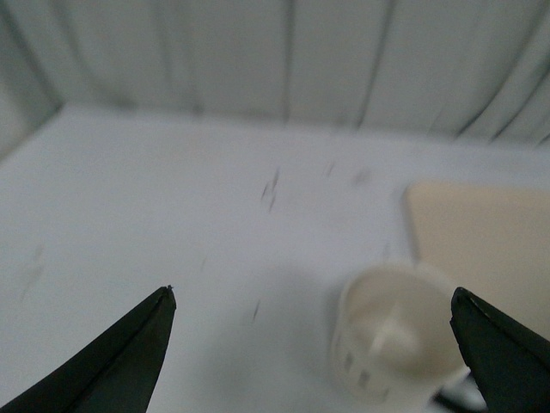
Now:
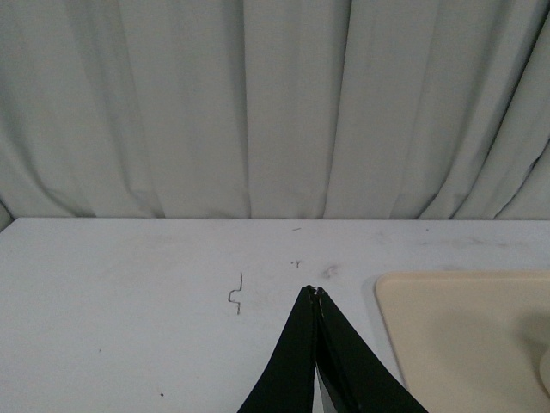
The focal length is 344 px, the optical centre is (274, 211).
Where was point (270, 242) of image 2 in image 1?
[306, 144]
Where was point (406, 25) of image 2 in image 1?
out of view
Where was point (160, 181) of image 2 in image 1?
[202, 73]
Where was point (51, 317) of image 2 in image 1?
[105, 193]
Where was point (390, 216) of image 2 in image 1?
[431, 129]
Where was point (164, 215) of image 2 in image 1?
[204, 110]
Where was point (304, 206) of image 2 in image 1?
[344, 112]
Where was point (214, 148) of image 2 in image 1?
[258, 40]
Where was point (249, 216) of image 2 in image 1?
[287, 117]
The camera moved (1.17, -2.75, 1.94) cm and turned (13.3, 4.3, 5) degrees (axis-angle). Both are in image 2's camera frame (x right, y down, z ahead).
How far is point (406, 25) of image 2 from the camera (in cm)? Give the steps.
Match in image 1: out of view, so can't triangulate
Depth by eye: about 38.8 cm
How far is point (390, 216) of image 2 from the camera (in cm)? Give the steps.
Match in image 1: (431, 129)
Lens distortion: small
Without the rotation = (431, 129) rotated by (-13.3, -4.3, -5) degrees = (393, 200)
Shift in y = 200 - 216 = -16 px
Pixels from centre = 200 - 211 = -11 px
Depth = (focal length * move down - pixels from centre * move ahead) / shift = (344 * (-2.75) - (-11) * 1.94) / (-16) = (-946 - (-21.34)) / (-16) = -924.66 / (-16) = 57.8 cm
